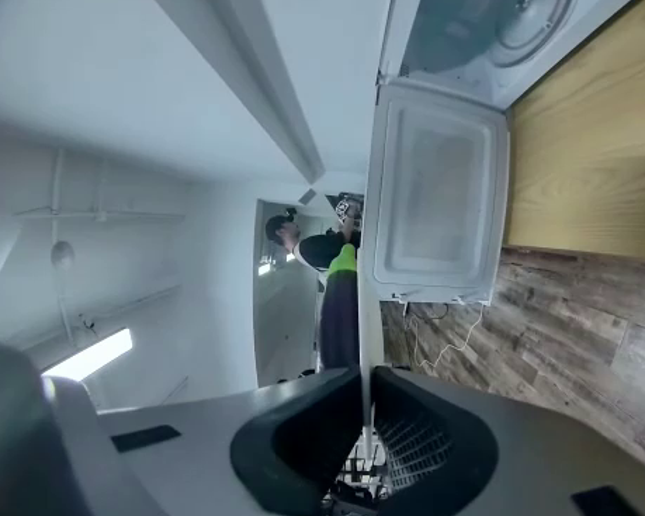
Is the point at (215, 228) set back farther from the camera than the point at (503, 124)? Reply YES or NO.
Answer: YES
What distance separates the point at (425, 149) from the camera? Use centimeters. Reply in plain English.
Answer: Roughly 28cm.
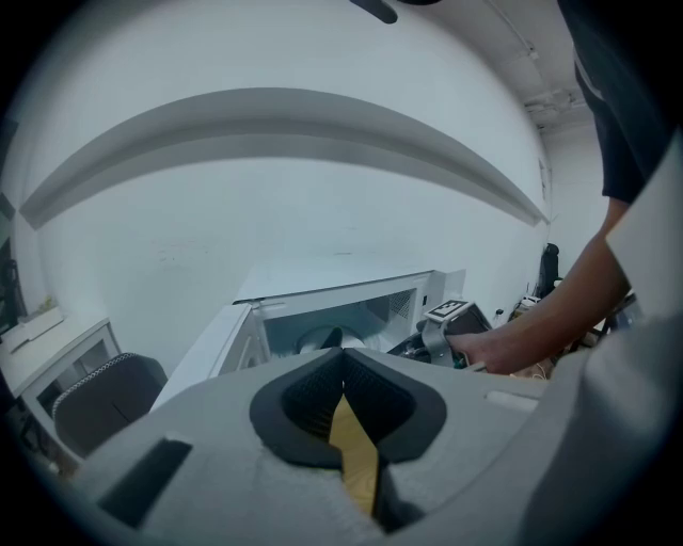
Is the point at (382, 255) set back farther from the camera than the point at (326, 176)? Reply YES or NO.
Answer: YES
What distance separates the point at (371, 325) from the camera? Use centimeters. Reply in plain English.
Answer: Roughly 47cm.
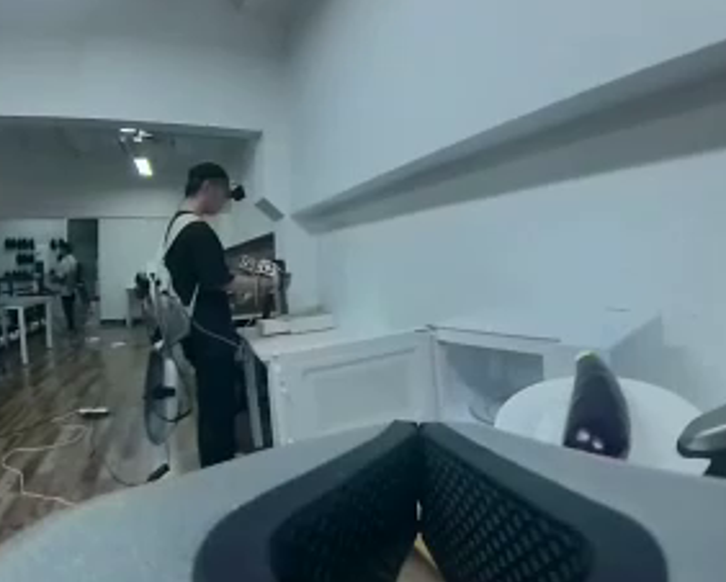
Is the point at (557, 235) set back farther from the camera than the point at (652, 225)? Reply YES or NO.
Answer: YES
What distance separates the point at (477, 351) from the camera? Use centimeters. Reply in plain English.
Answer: Roughly 99cm.
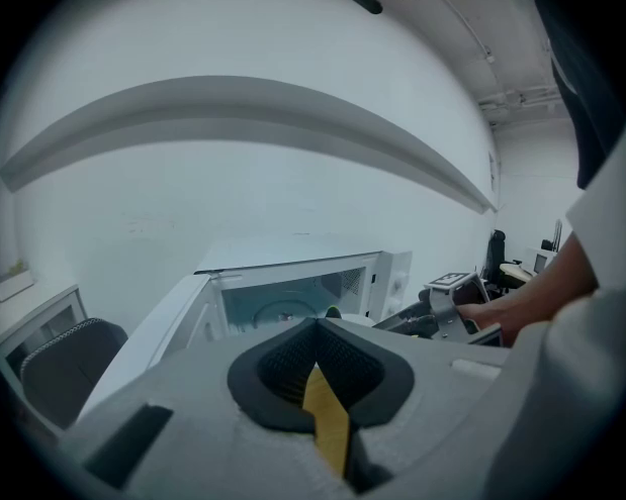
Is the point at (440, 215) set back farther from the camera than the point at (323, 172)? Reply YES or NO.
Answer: YES
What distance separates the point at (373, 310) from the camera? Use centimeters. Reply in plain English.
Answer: Roughly 37cm.
